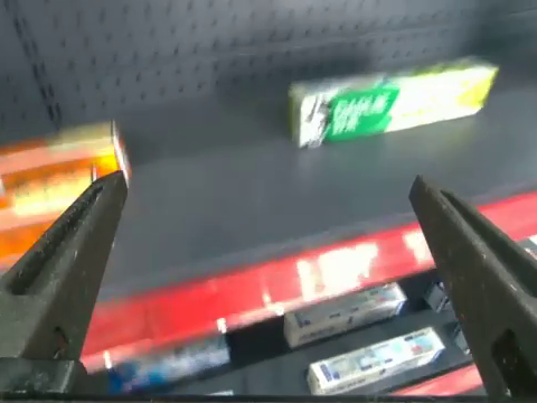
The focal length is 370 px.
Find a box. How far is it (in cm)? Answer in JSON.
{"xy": [347, 108], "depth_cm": 37.8}
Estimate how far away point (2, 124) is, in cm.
45.1
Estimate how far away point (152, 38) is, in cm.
43.6
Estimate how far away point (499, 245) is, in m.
0.091
